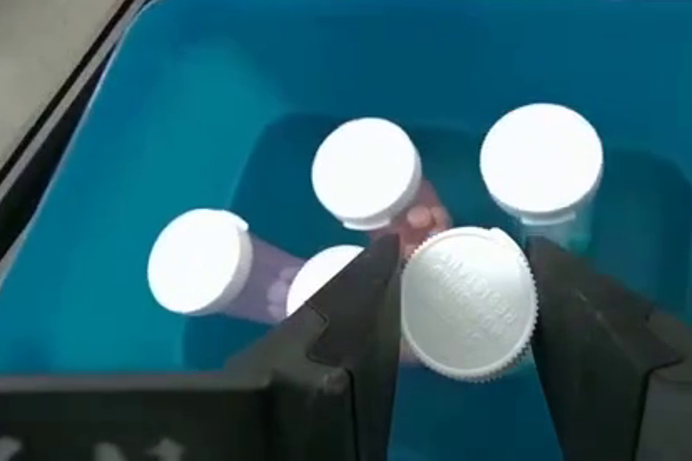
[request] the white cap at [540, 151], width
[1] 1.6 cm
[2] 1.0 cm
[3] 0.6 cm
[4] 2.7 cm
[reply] 4
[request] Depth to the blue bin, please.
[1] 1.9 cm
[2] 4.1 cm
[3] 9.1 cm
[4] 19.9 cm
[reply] 4
